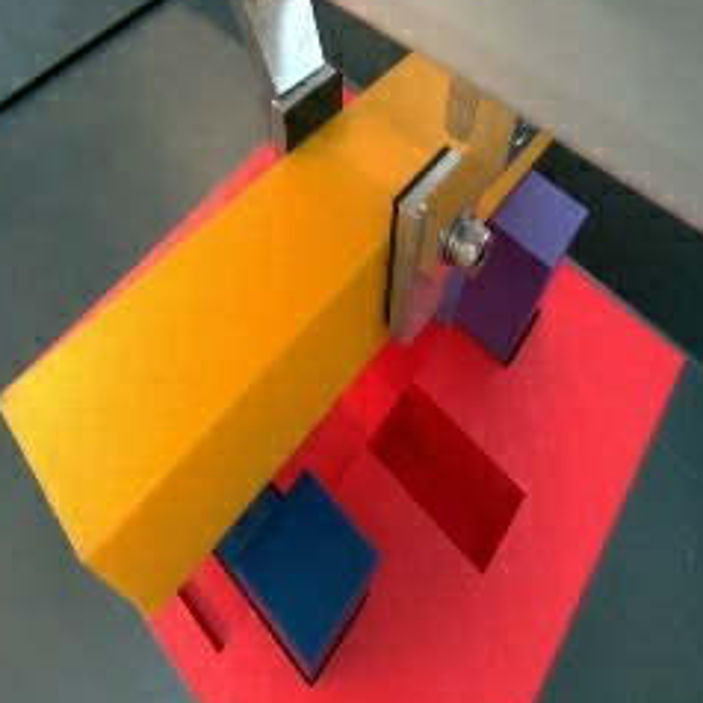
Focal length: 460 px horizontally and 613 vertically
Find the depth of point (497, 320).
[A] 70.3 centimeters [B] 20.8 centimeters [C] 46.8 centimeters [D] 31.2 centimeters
[B]
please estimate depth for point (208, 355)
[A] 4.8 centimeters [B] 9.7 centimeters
[B]
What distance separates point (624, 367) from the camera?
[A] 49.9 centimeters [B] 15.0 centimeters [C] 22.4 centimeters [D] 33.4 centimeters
[C]
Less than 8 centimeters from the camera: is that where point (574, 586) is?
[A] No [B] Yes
[A]
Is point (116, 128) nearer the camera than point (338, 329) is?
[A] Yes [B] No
[B]
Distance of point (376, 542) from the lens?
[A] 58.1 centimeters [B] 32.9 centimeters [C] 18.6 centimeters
[C]
